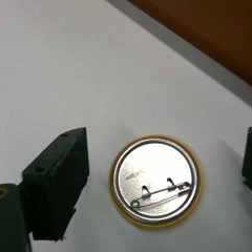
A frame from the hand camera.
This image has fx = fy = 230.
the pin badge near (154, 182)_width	41mm
